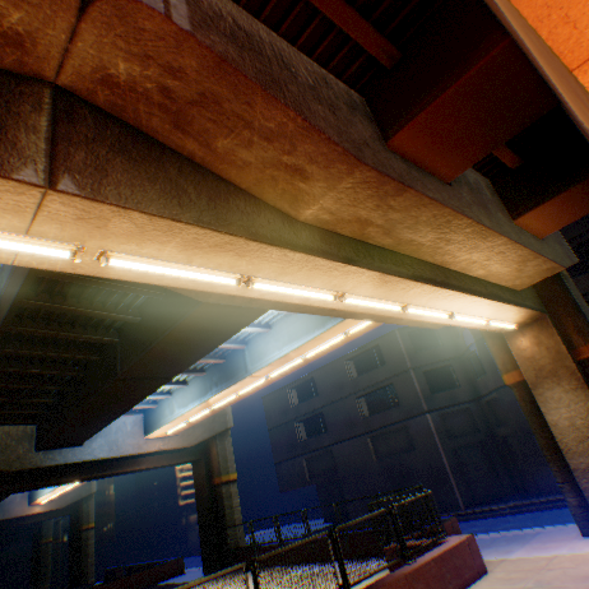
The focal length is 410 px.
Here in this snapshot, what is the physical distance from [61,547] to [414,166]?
84.7 metres

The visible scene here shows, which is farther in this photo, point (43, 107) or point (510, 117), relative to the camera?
point (510, 117)

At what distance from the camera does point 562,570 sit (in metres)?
10.4

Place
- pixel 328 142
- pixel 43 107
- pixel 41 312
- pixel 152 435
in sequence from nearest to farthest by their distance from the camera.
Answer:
pixel 43 107 < pixel 328 142 < pixel 41 312 < pixel 152 435

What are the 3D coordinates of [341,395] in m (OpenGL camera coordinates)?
(3.77, -8.07, -33.89)

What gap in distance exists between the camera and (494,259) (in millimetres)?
9937

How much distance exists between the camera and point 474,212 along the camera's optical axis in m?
8.25

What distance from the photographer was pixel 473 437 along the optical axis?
2756 centimetres

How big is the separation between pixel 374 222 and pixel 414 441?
25.3 metres

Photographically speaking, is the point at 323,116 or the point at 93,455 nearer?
the point at 323,116

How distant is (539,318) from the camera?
533 inches

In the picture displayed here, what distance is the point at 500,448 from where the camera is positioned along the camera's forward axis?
1067 inches

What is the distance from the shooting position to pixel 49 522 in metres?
53.3

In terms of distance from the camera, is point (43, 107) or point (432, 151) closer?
point (43, 107)

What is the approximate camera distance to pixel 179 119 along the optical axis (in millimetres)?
4927

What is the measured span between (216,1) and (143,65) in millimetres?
1486

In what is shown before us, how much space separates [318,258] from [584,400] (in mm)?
10904

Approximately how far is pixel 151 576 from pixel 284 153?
3157 cm

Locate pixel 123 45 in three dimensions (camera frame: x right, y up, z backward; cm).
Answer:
(-185, 269, -418)

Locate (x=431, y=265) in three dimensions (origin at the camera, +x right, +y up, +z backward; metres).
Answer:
(3.09, 0.68, -9.20)

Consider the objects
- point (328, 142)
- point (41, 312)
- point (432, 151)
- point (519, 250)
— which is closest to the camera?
point (328, 142)

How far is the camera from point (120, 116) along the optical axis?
192 inches

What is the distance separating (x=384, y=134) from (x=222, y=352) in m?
14.3
